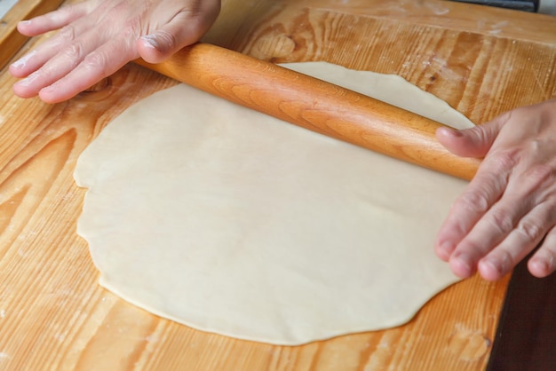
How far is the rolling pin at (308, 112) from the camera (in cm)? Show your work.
Endpoints: (136, 60), (474, 172)
Actual size: about 27.5 cm
Size in pixels = sqrt((474 - 136)^2 + (172 - 60)^2) = 356 px
Focal length: about 1160 px
Depth = focal length * actual size / size in pixels = 1160 * 27.5 / 356 = 89.6 cm
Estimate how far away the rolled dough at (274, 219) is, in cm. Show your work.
Endpoints: (76, 182), (467, 184)
Actual size: about 28.5 cm
Size in pixels = sqrt((467 - 76)^2 + (184 - 182)^2) = 391 px
Depth = focal length * actual size / size in pixels = 1160 * 28.5 / 391 = 84.6 cm
